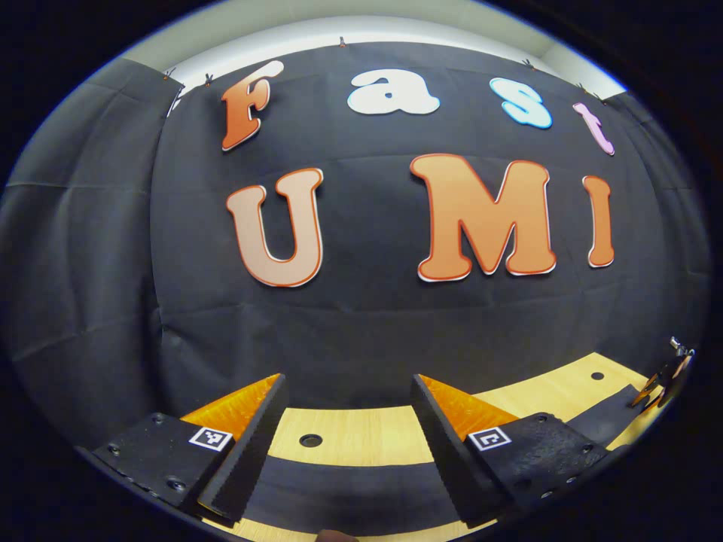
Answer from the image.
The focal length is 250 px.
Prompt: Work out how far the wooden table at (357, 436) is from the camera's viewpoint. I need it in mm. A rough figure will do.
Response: about 438 mm

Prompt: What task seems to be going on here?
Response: No object is being handled; the open gripper is just facing a black backdrop with letters on it.

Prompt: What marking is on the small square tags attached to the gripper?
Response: A black-and-white square code pattern

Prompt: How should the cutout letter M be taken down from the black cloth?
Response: Grip it gently by an edge and ease it off slowly so it doesn't bend or tear.

